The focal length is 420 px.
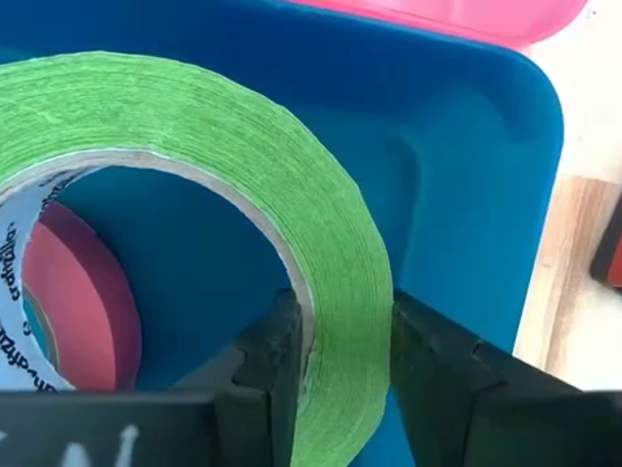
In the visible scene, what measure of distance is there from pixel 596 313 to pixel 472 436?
0.473ft

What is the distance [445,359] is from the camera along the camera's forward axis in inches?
2.67

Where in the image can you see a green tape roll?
[148,195]

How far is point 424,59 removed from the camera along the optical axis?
10.3 centimetres

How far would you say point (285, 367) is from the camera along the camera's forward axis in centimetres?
7.5

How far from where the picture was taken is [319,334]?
9.4cm

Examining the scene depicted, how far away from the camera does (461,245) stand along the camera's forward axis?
12.6cm

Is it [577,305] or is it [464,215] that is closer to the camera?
[464,215]

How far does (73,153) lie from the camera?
85 millimetres

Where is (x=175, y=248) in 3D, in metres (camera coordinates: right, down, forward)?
(-0.051, 0.006, 0.156)

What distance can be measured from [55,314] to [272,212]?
87mm

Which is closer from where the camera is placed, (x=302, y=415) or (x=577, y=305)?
(x=302, y=415)

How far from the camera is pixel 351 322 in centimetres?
9.4

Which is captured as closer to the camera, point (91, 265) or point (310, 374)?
point (310, 374)

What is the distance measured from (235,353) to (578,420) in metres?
0.049

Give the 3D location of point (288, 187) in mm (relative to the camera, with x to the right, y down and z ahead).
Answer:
(-5, -10, 88)

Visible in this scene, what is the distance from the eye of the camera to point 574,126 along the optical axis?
0.164 metres

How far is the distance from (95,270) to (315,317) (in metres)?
0.081
